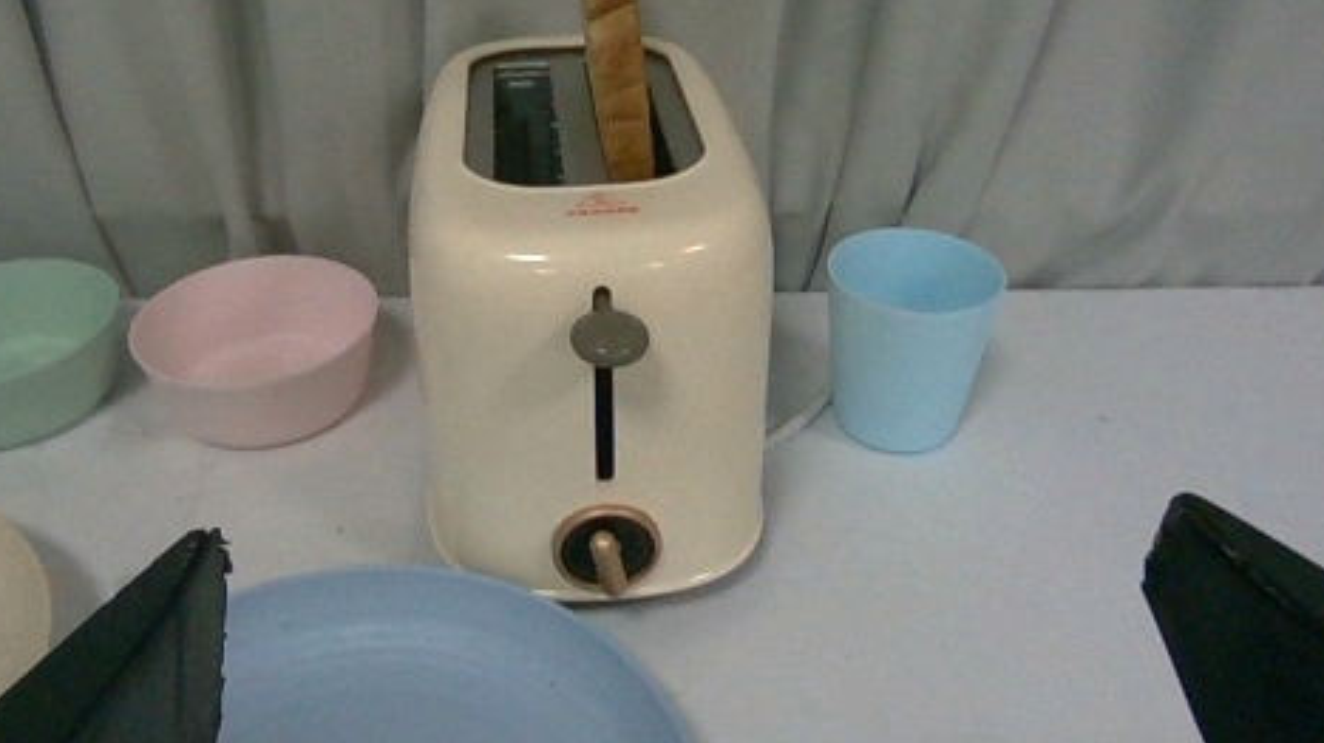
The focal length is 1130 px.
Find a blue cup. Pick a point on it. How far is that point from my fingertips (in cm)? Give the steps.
Where the fingertips would meet: pixel (640, 536), depth ≈ 10.0 cm
Blue cup: pixel (919, 375), depth ≈ 48.1 cm
Ahead = object depth − fingertip depth = 48.1 − 10.0 = 38.1 cm
Right of the fingertips ≈ 14.9 cm
Down from the fingertips ≈ 1.7 cm
Total distance = √(ahead² + right² + down²) = √(38.1² + 14.9² + 1.7²) = 40.9 cm
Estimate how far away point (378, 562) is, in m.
0.459
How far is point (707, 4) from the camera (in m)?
0.511
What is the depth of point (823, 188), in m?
0.580
